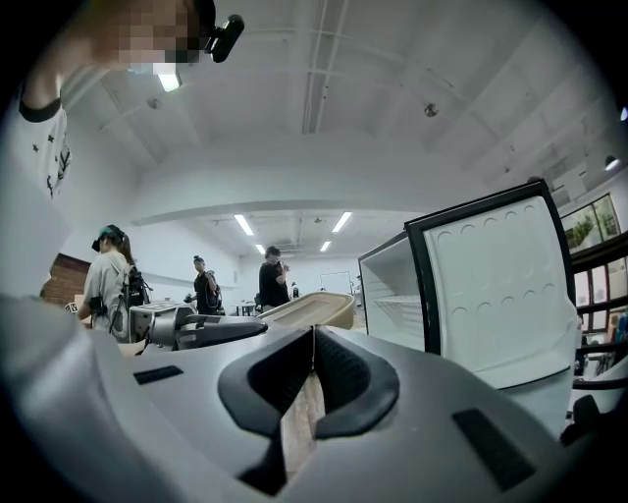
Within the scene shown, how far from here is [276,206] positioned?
5.820ft

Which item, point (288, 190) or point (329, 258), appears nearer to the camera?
point (288, 190)

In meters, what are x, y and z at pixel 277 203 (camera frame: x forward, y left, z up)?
(1.727, 0.461, 0.577)

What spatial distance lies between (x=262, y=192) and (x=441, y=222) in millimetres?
1812

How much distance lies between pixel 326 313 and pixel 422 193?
107.96 inches

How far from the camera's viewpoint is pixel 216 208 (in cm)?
162.9

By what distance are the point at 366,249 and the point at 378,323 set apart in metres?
4.914

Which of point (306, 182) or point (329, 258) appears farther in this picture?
point (329, 258)

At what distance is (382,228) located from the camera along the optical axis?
4.363 meters

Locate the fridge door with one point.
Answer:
(497, 285)

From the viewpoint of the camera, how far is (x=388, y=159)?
2.070m

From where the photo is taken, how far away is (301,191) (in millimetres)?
1759

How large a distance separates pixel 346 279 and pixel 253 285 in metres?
3.498

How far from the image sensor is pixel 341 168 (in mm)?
1918

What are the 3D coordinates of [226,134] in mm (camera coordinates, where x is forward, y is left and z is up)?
(1728, 1370, 1806)

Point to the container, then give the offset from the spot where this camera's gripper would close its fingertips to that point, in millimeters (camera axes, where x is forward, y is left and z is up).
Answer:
(311, 307), offset (129, -1, -40)

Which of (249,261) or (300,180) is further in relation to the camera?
(249,261)

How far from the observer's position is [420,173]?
6.920 ft

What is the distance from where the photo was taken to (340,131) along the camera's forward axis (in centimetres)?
209.4
